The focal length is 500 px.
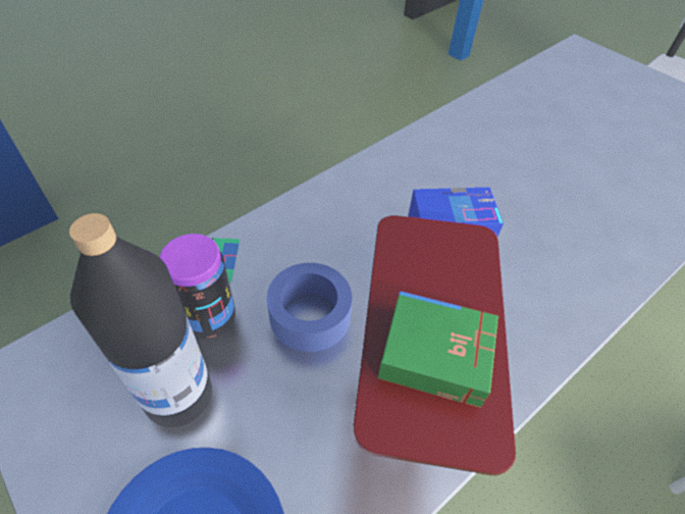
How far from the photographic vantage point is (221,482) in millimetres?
548

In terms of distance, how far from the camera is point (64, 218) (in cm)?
194.3

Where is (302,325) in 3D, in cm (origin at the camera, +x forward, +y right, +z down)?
(63.3, -5.2, 8.8)

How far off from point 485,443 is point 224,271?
35.9cm

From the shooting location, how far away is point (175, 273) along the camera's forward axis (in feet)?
1.864

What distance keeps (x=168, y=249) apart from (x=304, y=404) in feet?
0.830

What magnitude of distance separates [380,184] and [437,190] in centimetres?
26.3

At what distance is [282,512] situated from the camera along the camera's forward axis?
524mm

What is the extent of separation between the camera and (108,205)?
1998 mm

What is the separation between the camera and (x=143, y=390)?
508 millimetres

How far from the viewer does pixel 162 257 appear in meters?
0.582

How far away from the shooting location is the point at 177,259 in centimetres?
58.1

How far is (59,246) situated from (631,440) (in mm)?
2033

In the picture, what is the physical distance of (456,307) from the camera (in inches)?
16.86

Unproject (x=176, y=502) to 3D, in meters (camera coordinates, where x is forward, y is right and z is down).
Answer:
(0.537, -0.182, 0.269)

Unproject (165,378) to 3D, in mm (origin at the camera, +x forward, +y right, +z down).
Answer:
(501, -181, 125)

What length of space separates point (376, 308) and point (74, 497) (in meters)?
0.404

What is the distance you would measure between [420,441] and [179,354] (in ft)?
0.830
